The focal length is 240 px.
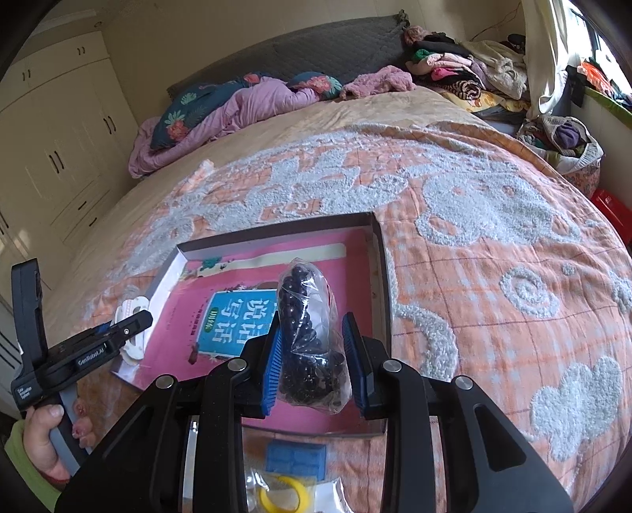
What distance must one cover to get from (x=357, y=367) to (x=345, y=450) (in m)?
0.12

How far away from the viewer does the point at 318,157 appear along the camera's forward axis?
0.53 meters

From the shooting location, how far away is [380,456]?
0.421 ft

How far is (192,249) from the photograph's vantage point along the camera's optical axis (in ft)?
1.13

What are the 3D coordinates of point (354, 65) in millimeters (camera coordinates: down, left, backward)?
(-1430, -303, -1353)

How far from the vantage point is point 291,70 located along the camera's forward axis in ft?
4.69

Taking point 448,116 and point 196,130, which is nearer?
point 448,116

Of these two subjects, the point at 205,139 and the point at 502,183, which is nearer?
the point at 502,183

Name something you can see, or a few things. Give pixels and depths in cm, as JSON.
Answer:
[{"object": "shallow cardboard box", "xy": [381, 252], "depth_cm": 22.7}, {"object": "blue block", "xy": [296, 458], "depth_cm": 12.8}]

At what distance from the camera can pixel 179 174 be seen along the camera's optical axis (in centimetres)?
93.5

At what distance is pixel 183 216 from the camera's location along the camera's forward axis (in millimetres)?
498

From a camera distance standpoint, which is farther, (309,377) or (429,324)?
(429,324)

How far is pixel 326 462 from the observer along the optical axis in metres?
0.14

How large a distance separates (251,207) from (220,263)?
0.464 feet

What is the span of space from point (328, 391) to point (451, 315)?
14.2 cm

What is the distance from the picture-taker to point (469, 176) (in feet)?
1.10

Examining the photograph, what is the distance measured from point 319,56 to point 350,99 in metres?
0.75

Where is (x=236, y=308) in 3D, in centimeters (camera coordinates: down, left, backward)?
(5.6, 8.7, -25.9)
